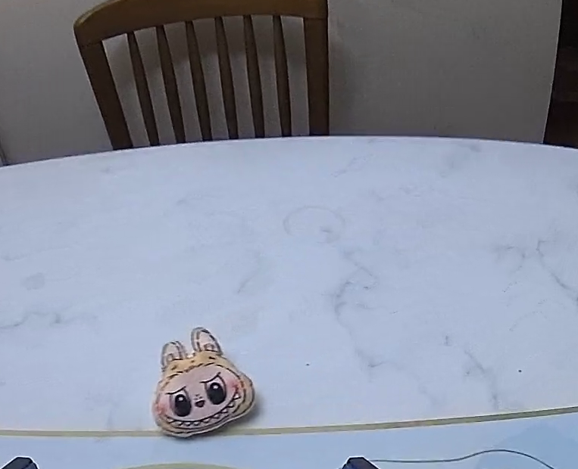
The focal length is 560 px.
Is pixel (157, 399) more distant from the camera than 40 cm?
no
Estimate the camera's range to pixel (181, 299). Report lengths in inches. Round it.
It's 14 in away.
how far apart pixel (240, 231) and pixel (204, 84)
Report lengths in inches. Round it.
I'd say 28 in.
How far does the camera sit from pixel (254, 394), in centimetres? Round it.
Depth: 30 cm.
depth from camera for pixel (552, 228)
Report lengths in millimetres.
Close to 402 mm.
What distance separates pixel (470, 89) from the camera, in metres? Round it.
It's about 1.18 m away.
